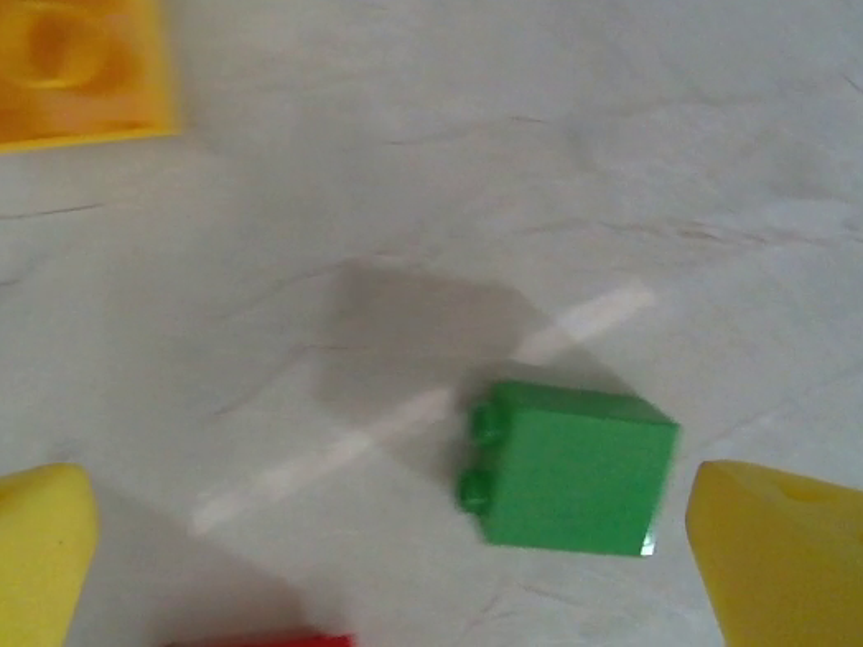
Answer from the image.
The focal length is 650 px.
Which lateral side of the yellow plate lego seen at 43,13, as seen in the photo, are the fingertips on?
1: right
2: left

1

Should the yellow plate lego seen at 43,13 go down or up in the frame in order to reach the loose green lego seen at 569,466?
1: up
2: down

2

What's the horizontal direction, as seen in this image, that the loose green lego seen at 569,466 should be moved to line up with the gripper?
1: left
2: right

1

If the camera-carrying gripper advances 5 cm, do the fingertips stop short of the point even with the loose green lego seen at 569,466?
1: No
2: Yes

1

